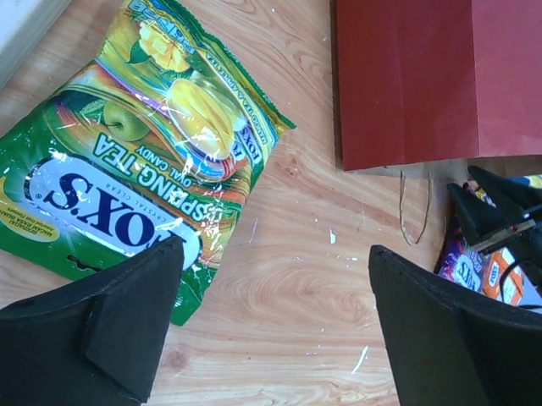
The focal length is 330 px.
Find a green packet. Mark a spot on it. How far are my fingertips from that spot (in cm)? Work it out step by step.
Where the fingertips would meet: pixel (274, 247), depth ~ 14.9 cm
Green packet: pixel (149, 148), depth ~ 18.1 cm
Ahead = object depth - fingertip depth = 18.1 - 14.9 = 3.2 cm
Right of the fingertips ~ -6.9 cm
Down from the fingertips ~ -5.0 cm
Total distance = sqrt(ahead**2 + right**2 + down**2) = sqrt(3.2**2 + (-6.9)**2 + (-5.0)**2) = 9.1 cm
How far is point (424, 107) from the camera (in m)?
0.258
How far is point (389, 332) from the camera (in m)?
0.120
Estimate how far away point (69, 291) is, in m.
0.084
